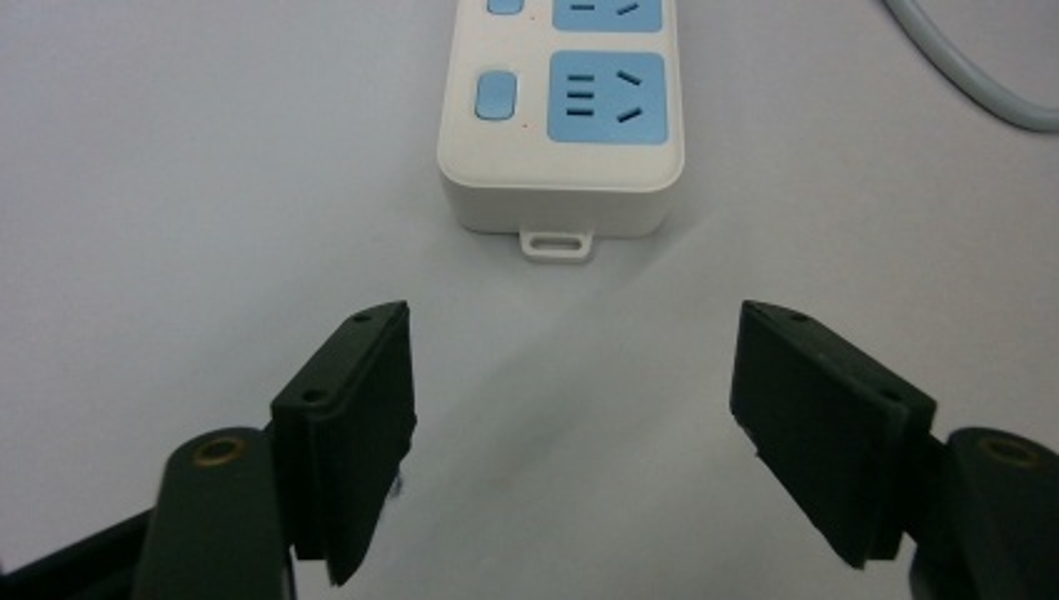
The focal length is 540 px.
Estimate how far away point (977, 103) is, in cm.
19.4
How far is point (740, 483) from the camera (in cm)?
14.8
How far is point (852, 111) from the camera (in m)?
0.20
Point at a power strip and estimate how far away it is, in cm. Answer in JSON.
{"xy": [560, 143], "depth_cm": 15.6}
